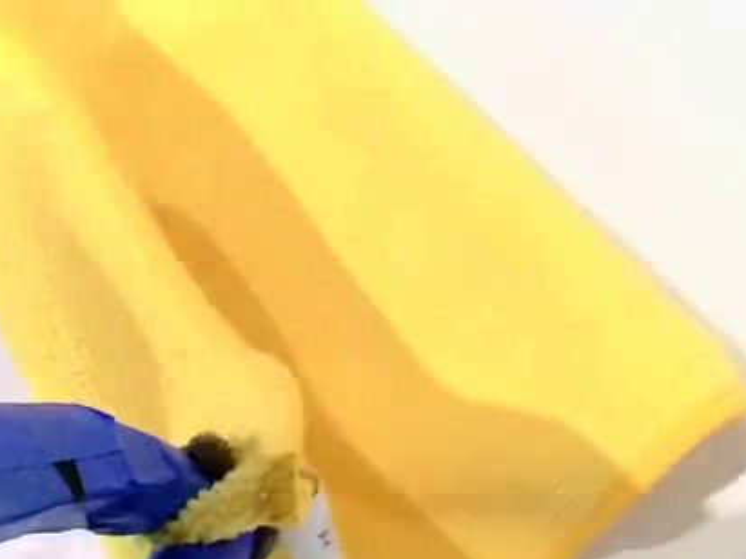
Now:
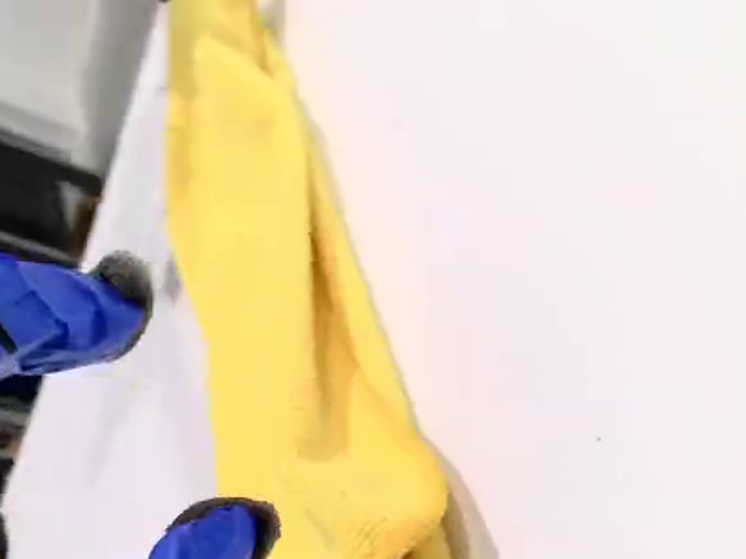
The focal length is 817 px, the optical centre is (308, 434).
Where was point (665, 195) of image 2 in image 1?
out of view
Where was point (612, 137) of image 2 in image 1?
out of view
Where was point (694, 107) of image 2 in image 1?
out of view
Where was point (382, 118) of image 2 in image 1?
out of view
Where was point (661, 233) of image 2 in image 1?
out of view
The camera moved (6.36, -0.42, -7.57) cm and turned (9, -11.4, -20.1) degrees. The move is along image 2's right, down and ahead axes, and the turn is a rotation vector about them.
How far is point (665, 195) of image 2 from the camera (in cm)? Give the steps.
In image 1: out of view, so can't triangulate
Estimated depth ~ 19.4 cm
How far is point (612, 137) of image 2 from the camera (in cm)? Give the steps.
In image 1: out of view, so can't triangulate
Estimated depth ~ 21.0 cm
